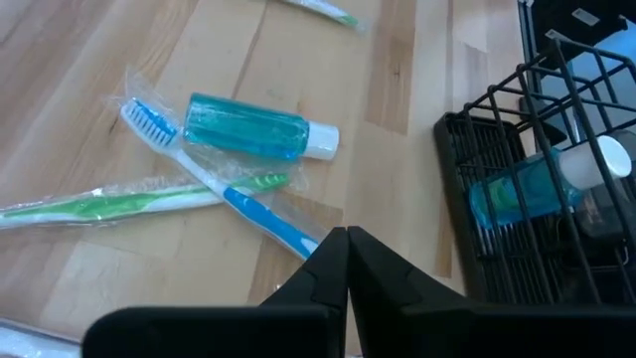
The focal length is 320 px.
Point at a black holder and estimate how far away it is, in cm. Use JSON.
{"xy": [570, 272], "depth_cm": 24.0}
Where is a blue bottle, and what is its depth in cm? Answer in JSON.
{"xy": [577, 167], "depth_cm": 16.5}
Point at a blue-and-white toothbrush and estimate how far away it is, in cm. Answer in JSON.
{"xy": [149, 123], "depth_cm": 15.7}
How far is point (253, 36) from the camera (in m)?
0.234
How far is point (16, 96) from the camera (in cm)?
16.7
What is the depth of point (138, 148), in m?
0.180
